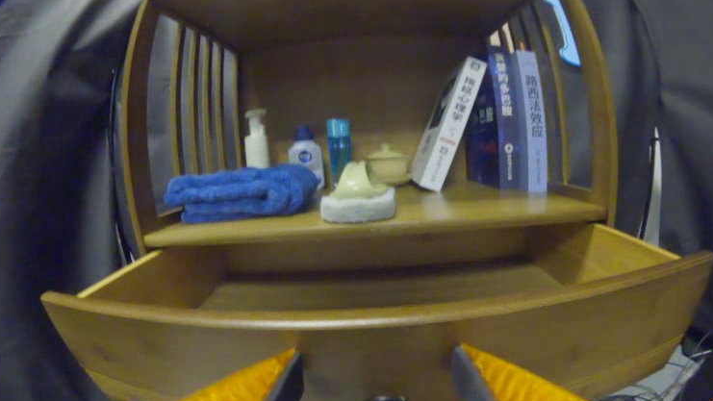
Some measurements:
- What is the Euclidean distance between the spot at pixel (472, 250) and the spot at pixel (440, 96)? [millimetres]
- 348 mm
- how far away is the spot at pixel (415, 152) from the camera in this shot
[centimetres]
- It's 62.7 cm away.
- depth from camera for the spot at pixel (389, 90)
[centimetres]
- Somewhere near 61.3 cm.
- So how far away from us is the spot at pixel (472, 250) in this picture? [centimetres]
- 44.4 cm, roughly.
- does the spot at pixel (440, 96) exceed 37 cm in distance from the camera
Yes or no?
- Yes.
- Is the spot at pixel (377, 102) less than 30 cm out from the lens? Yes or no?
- No.
